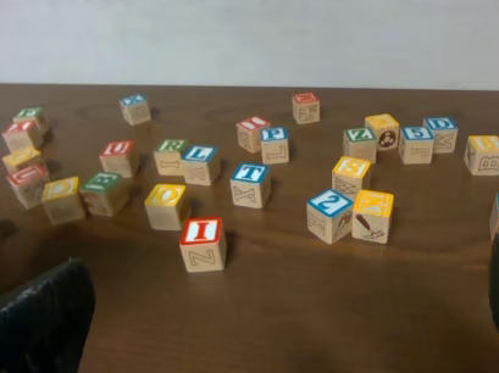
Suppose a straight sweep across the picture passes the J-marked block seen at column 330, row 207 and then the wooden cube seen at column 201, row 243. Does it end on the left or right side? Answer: Left
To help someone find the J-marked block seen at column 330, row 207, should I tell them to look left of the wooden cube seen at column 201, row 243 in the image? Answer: No
